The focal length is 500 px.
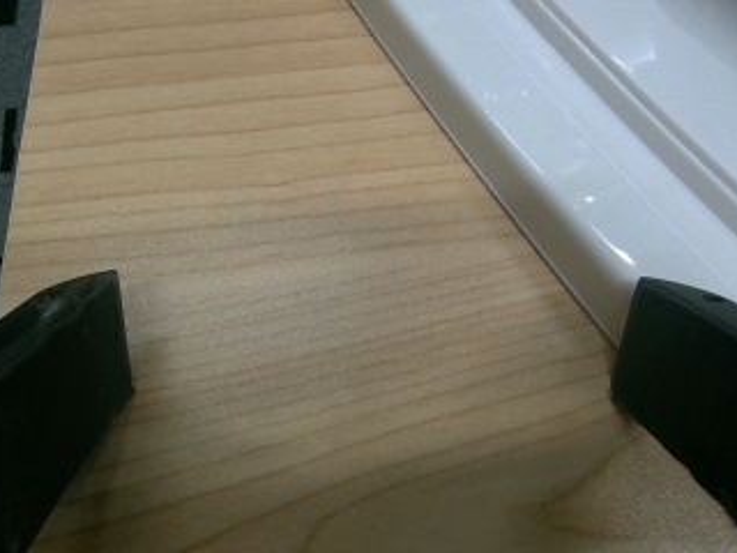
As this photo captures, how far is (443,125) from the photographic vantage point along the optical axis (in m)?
0.125

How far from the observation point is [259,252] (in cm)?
10.6

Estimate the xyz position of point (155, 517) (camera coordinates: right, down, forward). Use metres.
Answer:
(-0.037, 0.042, 0.083)

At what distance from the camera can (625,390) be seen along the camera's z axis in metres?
0.096

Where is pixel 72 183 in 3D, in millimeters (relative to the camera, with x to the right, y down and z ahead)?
(-68, -22, 109)

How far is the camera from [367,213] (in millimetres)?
113

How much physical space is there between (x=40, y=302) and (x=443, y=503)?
0.241 feet

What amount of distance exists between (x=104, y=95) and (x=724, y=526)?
159 mm

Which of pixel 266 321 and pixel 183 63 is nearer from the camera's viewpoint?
pixel 266 321

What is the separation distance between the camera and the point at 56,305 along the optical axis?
6.7 cm

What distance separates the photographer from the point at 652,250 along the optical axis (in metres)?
0.104

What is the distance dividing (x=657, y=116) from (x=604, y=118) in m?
0.016

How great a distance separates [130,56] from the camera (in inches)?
4.97

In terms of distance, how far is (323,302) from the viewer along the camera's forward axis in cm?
10.3

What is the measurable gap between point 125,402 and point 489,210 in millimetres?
86

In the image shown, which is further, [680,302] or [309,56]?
[309,56]

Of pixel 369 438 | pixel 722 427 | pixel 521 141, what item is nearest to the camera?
pixel 722 427

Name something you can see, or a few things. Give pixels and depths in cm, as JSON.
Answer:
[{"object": "white lid", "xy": [574, 197], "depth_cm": 10.8}]
